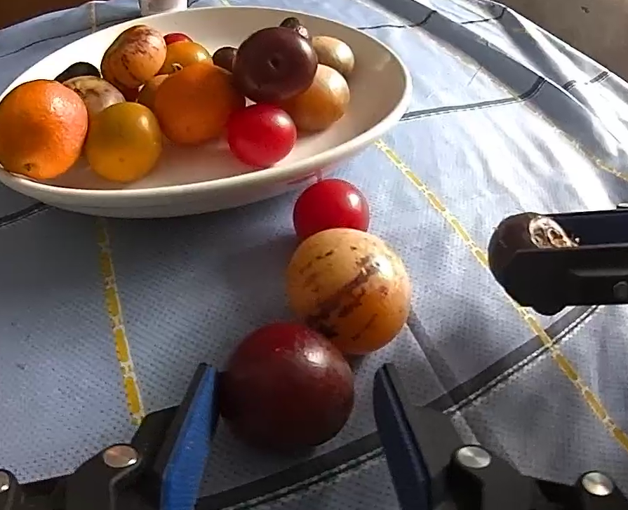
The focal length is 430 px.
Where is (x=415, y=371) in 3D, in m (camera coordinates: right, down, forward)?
(0.037, 0.042, 0.149)

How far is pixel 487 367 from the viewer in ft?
0.49

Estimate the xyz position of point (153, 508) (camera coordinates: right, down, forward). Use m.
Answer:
(-0.028, 0.045, 0.063)

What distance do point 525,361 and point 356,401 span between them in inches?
2.80

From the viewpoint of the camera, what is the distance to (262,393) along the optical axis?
0.360 ft

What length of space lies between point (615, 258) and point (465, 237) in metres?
0.10

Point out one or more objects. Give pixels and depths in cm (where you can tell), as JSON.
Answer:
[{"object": "bowl", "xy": [358, 137]}, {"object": "nearby purple plum", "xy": [286, 386], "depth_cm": 11.0}]

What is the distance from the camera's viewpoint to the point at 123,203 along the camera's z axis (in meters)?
0.15

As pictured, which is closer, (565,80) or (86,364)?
(86,364)

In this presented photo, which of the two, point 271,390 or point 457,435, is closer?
point 457,435

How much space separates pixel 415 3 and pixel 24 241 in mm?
463

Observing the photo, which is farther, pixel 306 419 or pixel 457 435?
pixel 306 419

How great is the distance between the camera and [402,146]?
245 mm

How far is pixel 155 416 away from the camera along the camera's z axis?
93mm

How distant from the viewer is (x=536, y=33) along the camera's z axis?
411mm

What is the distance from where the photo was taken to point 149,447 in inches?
3.12

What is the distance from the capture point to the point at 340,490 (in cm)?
11.8

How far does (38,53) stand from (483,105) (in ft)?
1.41
